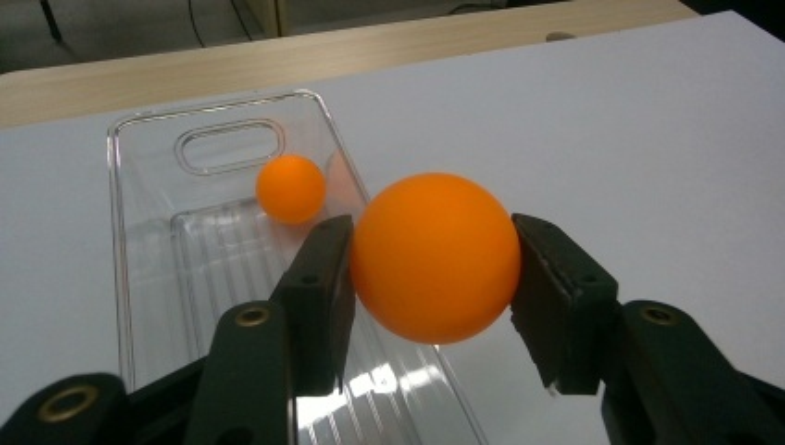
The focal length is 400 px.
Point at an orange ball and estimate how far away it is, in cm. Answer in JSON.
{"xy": [434, 256], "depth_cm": 7.0}
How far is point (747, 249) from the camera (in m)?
0.285
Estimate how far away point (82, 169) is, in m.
0.255
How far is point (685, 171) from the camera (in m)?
0.324
